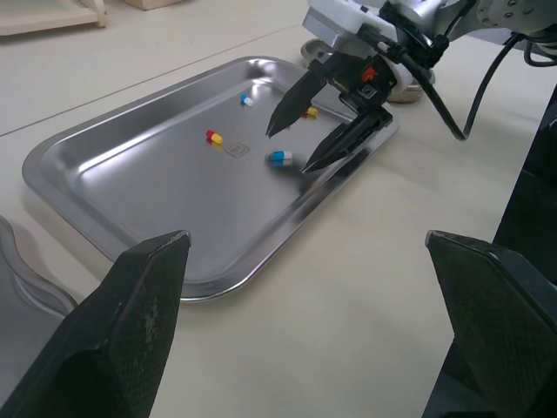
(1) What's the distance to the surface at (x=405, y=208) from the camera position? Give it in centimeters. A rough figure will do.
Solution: 29 centimeters.
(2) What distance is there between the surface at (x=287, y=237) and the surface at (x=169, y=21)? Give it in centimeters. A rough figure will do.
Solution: 48 centimeters.
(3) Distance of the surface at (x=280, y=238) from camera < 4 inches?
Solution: No.
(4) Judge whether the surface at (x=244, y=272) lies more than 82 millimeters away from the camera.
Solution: Yes.
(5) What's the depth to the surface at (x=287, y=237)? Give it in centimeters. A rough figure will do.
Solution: 22 centimeters.
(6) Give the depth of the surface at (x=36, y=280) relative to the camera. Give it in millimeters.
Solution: 181 millimeters.
